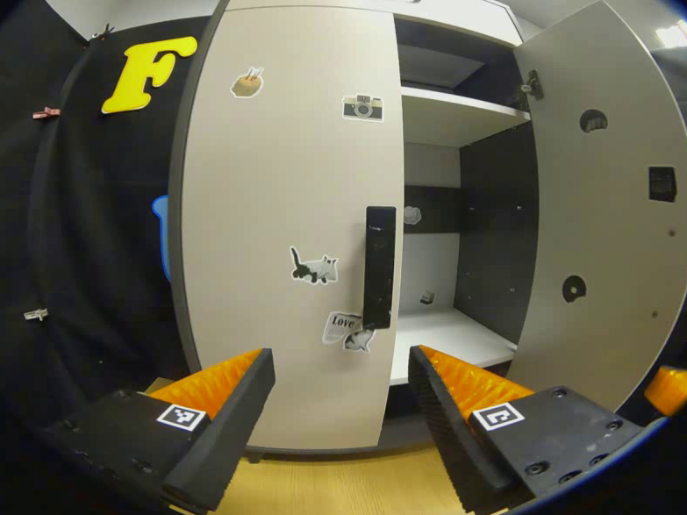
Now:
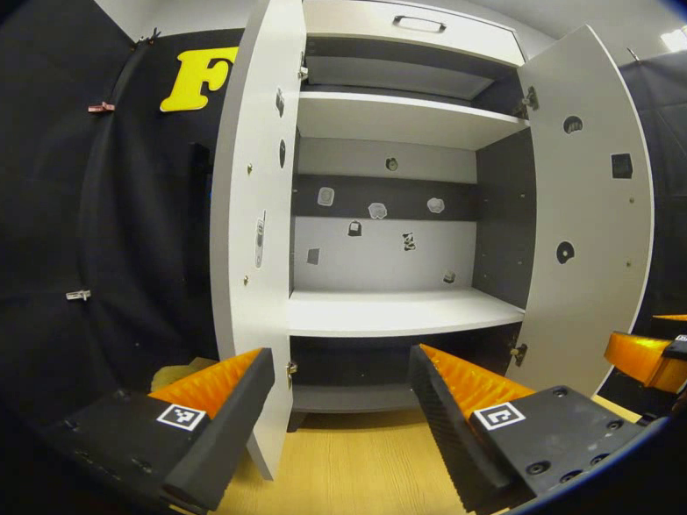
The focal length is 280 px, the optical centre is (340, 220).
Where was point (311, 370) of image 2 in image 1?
hidden
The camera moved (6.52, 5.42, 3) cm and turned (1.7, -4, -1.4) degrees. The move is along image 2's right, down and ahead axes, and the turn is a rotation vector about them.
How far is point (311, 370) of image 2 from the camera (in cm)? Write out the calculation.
Match in image 1: hidden, so can't triangulate
Depth by eye ≈ 61.4 cm
